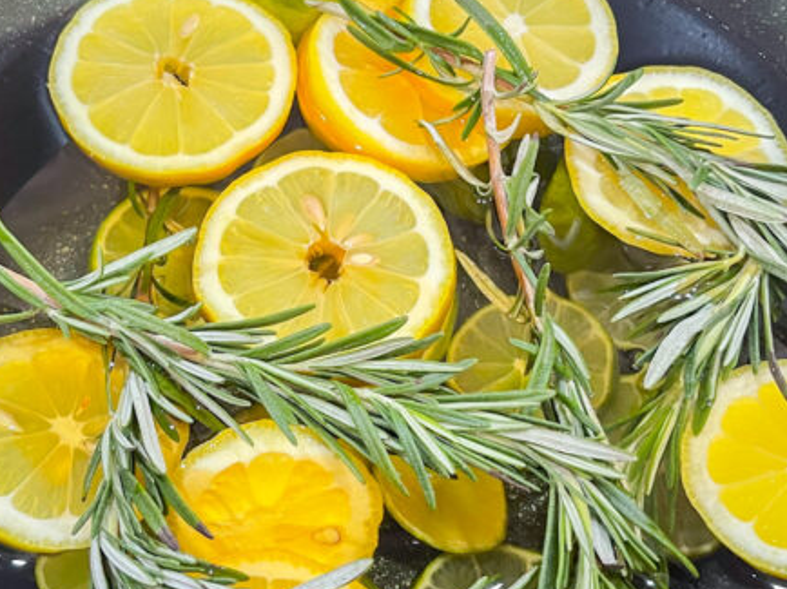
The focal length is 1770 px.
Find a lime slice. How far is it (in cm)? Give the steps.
Position in the image: (514, 363)
Opposite edges: (450, 348), (615, 350)
Size in pixels = sqrt((615 - 450)^2 + (350 - 348)^2) = 165 px
Real size: about 3.9 cm
Distance = focal length * real size / size in pixels = 1770 * 3.9 / 165 = 41.8 cm
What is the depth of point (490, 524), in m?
0.39
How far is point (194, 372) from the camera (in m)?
0.37
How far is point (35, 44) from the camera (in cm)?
46.0
